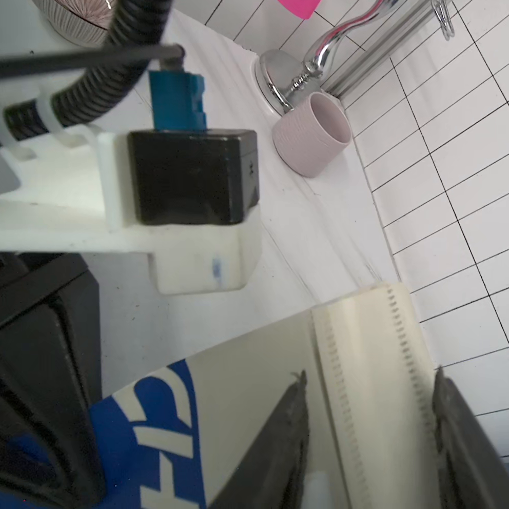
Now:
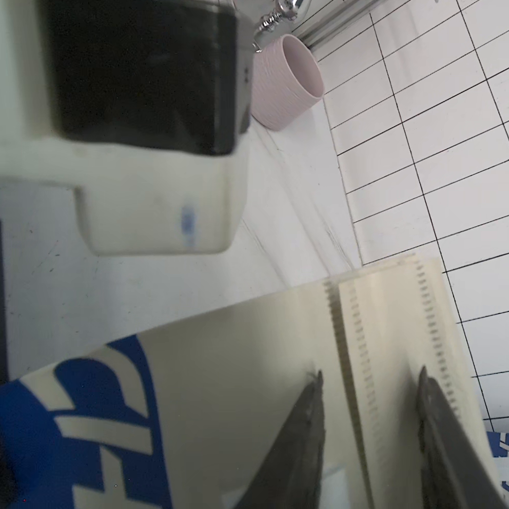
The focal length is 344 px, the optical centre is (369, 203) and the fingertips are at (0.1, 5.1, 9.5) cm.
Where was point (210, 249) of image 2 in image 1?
[233, 287]
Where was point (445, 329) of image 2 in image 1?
[414, 346]
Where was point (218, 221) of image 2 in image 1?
[236, 267]
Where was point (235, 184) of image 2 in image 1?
[247, 240]
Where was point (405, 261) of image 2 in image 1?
[377, 285]
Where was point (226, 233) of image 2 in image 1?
[242, 274]
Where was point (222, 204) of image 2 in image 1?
[238, 255]
